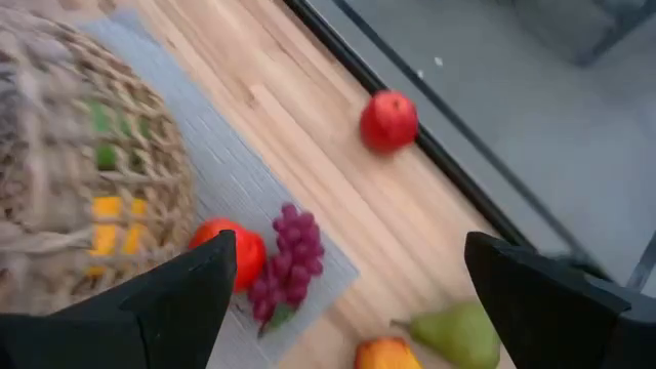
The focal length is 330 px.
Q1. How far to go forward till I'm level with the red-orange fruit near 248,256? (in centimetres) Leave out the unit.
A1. 17.9

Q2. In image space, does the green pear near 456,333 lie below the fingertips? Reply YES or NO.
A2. YES

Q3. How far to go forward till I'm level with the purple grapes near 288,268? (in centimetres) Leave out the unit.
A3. 19.3

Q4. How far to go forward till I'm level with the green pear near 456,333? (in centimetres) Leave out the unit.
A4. 16.9

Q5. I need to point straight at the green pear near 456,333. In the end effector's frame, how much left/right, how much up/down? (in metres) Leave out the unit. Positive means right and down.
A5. 0.124, 0.205

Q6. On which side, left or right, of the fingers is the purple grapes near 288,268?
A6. left

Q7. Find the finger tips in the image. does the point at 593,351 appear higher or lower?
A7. lower

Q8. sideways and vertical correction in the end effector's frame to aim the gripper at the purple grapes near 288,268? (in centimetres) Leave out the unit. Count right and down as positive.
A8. -4.9, 14.2

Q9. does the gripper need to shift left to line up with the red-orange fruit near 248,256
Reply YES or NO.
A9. YES

